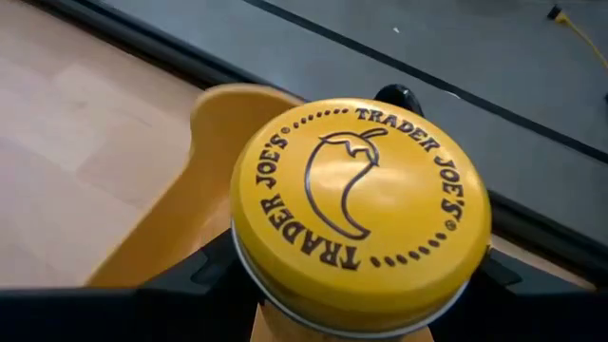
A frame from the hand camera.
Say the depth of point (398,123). Measure in metres. Just the number. -> 0.07
how about point (484,23), is it farther than 5 m from the camera
Answer yes or no. -> No
Checking: how far is point (512,84) from point (484,23)? Measure in metres. Just the number. -> 0.52
depth from camera for point (338,249)
Measure in metres. Just the number. -> 0.06
I'm wondering how far point (298,38) is from point (338,249). Measure in metres. Just the number. -> 1.65
does point (109,36) sit closer to the lens than point (512,84) does
Answer yes or no. -> Yes
